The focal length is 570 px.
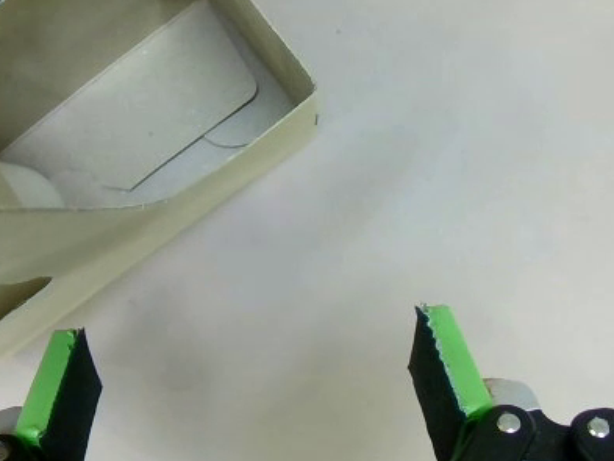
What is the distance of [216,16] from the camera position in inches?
9.49

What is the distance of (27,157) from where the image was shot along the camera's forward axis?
9.60 inches

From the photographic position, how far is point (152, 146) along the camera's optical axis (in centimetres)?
24.2

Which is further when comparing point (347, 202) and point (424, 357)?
point (347, 202)

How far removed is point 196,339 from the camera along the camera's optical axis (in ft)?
0.794

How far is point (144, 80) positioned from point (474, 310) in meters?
0.178

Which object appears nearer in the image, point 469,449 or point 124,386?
point 469,449

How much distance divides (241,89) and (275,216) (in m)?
0.057

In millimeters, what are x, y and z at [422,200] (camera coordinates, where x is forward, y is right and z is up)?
(238, 49, 12)

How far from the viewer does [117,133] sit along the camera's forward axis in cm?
24.3

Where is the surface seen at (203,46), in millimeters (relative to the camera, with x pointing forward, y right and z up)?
(242, -45, 83)

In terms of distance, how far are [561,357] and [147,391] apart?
0.614 ft

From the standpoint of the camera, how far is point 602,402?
235 mm

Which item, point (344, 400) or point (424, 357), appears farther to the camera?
point (344, 400)

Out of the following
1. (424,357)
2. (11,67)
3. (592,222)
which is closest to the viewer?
(424,357)

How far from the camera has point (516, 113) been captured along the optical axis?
0.237 m

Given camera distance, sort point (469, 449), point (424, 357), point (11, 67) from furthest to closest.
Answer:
point (11, 67)
point (424, 357)
point (469, 449)

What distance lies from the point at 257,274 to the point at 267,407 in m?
0.059

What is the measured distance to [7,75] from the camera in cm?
19.5

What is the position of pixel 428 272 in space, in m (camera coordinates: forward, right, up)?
(0.238, 0.052, -0.018)

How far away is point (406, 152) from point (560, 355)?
0.379 ft

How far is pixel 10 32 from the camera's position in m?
0.171

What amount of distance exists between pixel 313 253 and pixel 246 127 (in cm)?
6.2
